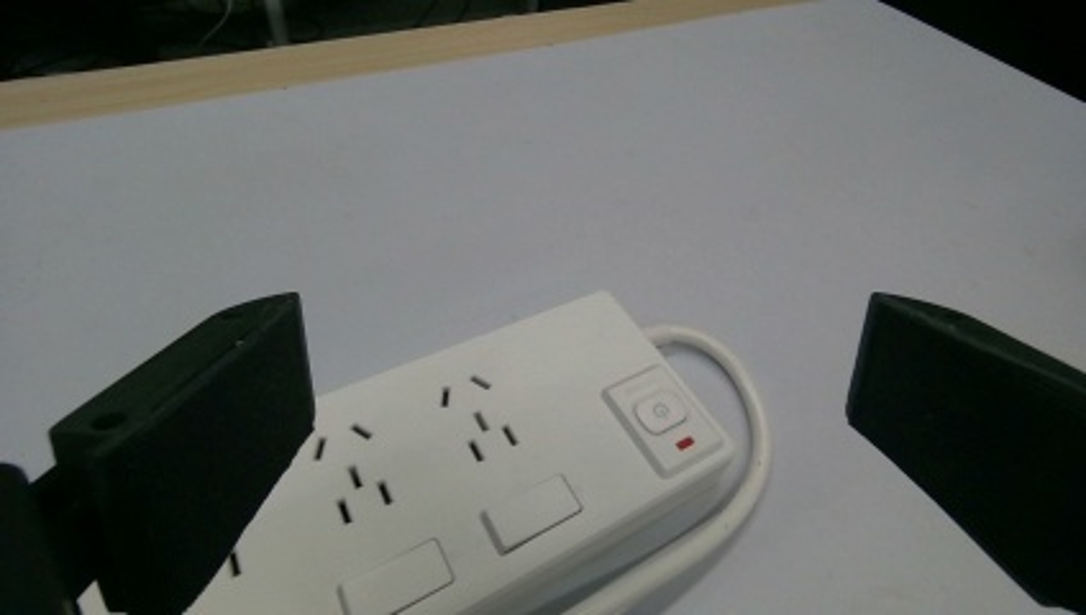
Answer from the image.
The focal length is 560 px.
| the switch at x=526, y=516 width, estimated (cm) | 1.3 |
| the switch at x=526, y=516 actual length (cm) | 2.8 |
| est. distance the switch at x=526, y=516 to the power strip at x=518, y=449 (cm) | 2.3 |
